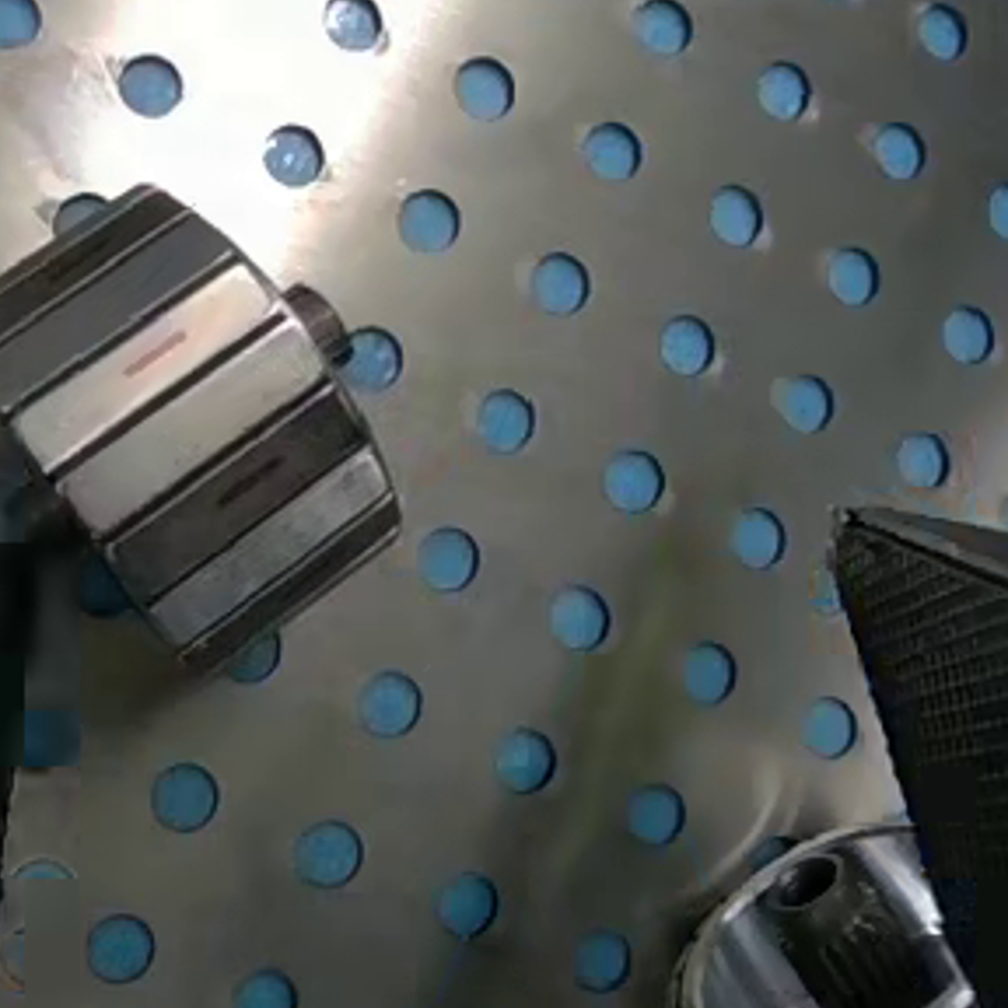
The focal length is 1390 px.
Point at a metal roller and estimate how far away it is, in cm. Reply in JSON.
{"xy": [169, 390], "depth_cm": 10.6}
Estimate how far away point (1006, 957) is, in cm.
8.0
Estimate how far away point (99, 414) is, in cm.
10.4
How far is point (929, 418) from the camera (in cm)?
14.4
